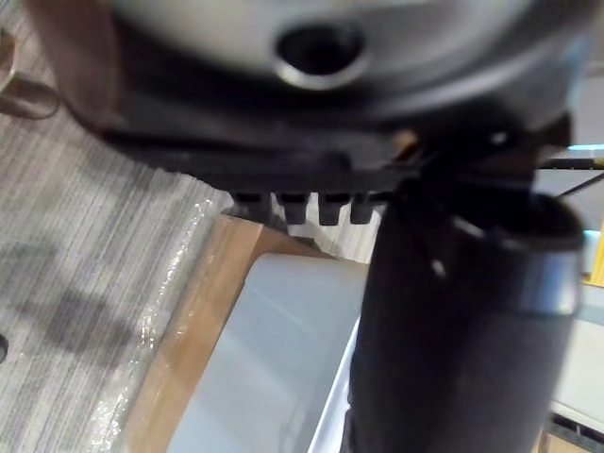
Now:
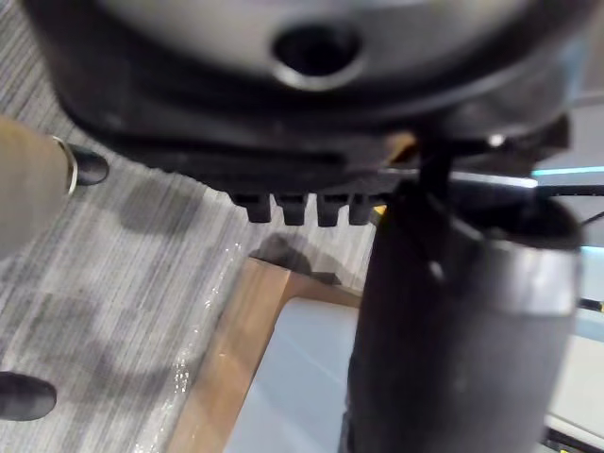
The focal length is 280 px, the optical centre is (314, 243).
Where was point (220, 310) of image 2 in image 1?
[189, 268]
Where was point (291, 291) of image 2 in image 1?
[263, 245]
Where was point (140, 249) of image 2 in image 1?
[97, 196]
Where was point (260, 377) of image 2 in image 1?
[230, 328]
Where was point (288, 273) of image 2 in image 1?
[260, 227]
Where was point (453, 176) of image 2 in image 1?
moved
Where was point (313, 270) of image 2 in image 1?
[291, 233]
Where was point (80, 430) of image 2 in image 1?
[36, 384]
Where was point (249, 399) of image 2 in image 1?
[217, 352]
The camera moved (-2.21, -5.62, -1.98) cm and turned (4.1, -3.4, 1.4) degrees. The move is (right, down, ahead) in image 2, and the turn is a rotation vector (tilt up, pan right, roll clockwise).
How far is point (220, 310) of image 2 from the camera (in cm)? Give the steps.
Same point in image 1: (189, 268)
Lens distortion: small
With the camera's turn undone = (189, 268) rotated by (-4.1, 3.4, -1.4) degrees = (208, 290)
Disparity in y = 290 - 310 = -20 px
Pixels from centre = 290 - 243 = 47 px
Depth = (focal length * move down - pixels from centre * move ahead) / disparity = (280 * (-5.62) - 47 * (-1.98)) / (-20) = (-1573.6 - (-93.06)) / (-20) = -1480.54 / (-20) = 74.0 cm
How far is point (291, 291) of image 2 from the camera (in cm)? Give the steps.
Same point in image 1: (263, 245)
Lens distortion: small
With the camera's turn undone = (263, 245) rotated by (-4.1, 3.4, -1.4) degrees = (280, 266)
Disparity in y = 266 - 291 = -25 px
Pixels from centre = 266 - 243 = 23 px
Depth = (focal length * move down - pixels from centre * move ahead) / disparity = (280 * (-5.62) - 23 * (-1.98)) / (-25) = (-1573.6 - (-45.54)) / (-25) = -1528.06 / (-25) = 61.1 cm
